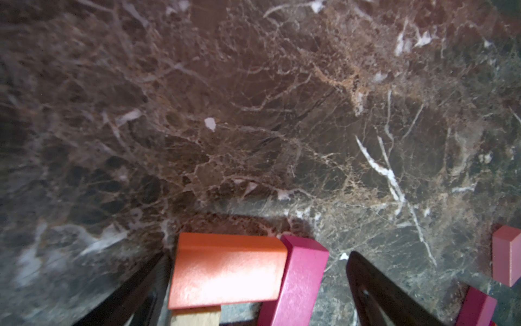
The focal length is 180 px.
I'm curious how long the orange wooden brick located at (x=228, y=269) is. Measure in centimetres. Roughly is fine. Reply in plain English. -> Around 6 cm long.
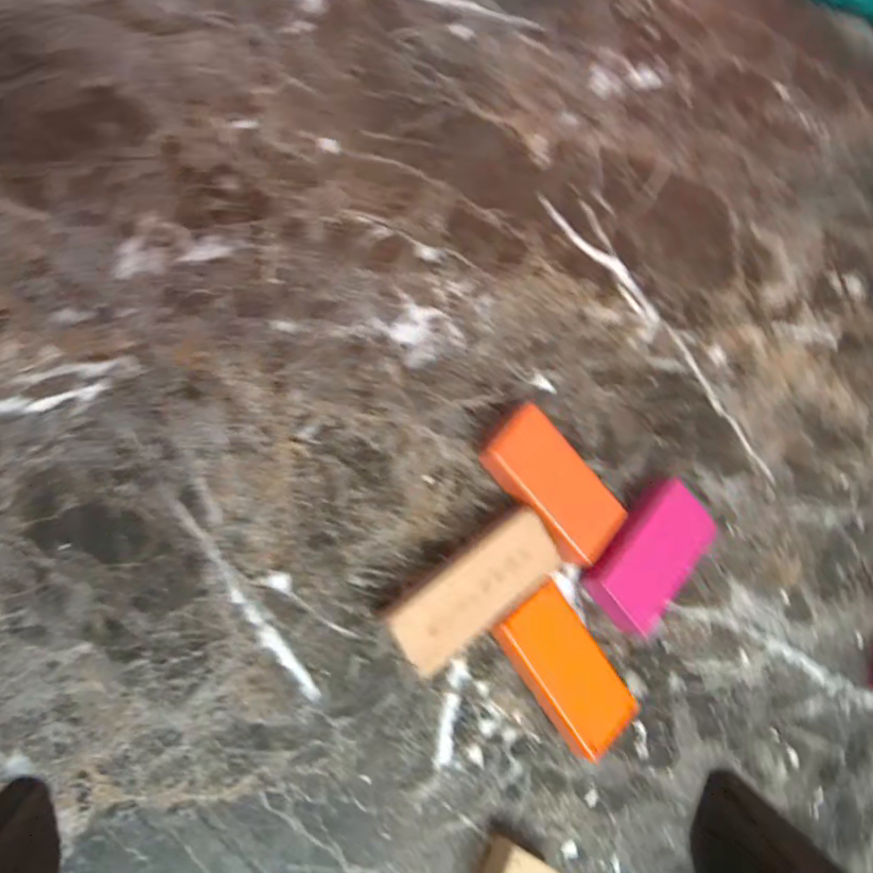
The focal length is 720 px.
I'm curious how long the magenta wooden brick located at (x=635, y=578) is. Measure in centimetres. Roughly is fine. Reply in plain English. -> Around 6 cm long.
